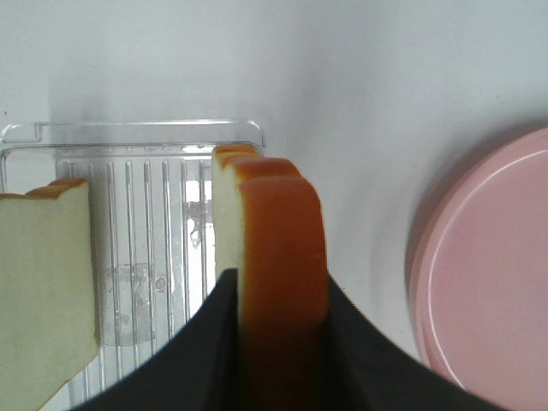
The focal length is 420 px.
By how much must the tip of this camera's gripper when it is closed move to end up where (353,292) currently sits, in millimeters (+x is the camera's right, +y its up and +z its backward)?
(52, -36, -151)

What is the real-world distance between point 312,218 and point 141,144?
0.647ft

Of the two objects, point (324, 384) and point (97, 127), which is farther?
point (97, 127)

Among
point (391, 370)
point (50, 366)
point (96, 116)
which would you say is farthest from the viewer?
point (96, 116)

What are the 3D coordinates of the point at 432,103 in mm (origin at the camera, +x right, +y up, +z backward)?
(100, 52, -265)

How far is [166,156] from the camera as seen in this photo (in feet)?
0.85

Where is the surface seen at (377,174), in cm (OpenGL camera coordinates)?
(6.6, 0.8, -26.7)

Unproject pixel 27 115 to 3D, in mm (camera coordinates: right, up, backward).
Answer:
(-147, 43, -257)

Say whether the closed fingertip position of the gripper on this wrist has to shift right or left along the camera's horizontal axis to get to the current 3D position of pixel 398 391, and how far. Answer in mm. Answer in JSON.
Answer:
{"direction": "right", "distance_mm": 19}

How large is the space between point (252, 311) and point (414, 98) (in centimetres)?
21.8

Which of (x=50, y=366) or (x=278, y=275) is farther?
(x=50, y=366)

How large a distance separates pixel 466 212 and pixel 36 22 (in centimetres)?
28.3

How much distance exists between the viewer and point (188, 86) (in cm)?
25.9

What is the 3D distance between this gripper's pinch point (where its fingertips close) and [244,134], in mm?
155

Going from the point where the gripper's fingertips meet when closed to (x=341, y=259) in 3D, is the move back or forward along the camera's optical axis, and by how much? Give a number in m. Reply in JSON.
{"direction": "forward", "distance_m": 0.149}

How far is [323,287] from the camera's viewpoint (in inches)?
3.39

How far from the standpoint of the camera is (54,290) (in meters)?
0.22

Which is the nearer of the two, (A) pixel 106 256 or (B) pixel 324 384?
(B) pixel 324 384

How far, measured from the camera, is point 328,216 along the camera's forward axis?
268 millimetres

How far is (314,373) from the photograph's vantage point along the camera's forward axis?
86mm

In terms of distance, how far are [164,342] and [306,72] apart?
19.1 cm

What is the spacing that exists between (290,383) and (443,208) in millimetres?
192

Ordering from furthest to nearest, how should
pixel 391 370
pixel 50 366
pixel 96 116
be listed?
pixel 96 116, pixel 50 366, pixel 391 370

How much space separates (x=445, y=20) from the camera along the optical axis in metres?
0.26

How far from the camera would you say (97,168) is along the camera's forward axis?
26.0 centimetres

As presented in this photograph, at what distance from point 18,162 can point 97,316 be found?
106mm

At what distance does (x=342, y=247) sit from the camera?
269mm
